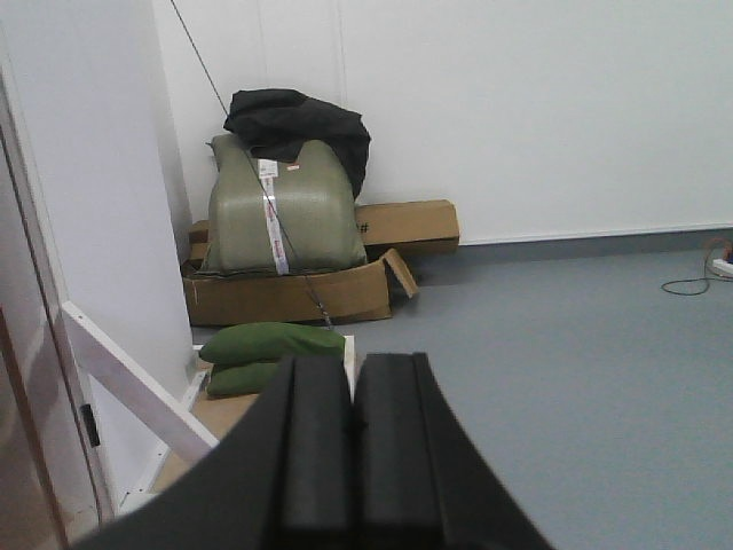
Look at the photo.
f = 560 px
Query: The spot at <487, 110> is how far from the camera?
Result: 2.56 metres
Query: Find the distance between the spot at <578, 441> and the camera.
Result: 1.52 metres
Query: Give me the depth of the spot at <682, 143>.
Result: 2.59 metres
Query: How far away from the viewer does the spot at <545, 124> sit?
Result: 2.58 metres
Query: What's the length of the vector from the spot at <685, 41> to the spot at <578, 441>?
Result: 1.86 metres
